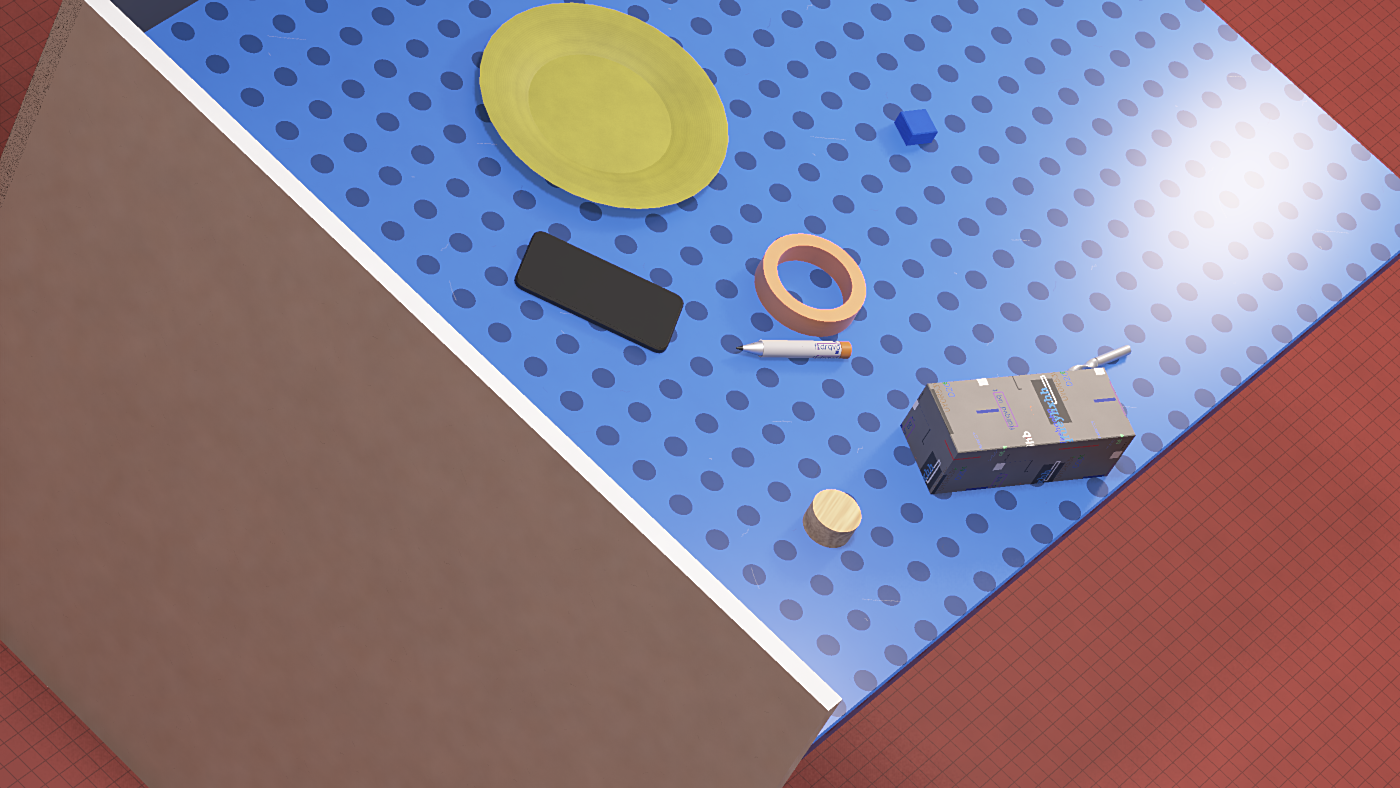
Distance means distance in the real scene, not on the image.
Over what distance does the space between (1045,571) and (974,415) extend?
96.9 centimetres

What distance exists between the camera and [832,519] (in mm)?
4540

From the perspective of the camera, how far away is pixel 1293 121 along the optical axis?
5.118 meters

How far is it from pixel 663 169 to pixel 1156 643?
3.566 ft

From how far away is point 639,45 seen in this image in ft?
15.858

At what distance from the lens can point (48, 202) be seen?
182.21 inches

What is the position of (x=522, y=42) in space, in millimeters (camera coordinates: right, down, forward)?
(-169, -335, 4780)

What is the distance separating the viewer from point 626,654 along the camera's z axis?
440.7 centimetres

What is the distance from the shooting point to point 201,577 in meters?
4.751

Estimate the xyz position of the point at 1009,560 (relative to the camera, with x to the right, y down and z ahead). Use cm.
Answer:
(28.5, 15.3, 462.1)

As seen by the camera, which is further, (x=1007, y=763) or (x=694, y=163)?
(x=1007, y=763)

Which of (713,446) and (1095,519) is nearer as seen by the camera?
(713,446)

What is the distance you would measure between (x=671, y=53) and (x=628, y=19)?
0.175ft

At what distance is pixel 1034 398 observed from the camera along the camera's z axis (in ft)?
15.289

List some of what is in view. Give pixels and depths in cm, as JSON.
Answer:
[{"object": "box", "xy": [1017, 430], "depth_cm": 462.8}, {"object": "marker", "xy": [799, 349], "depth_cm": 466.6}]

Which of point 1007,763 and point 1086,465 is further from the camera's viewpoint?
point 1007,763

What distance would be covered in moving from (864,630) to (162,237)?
28.65 inches

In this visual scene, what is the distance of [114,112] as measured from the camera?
177.34 inches
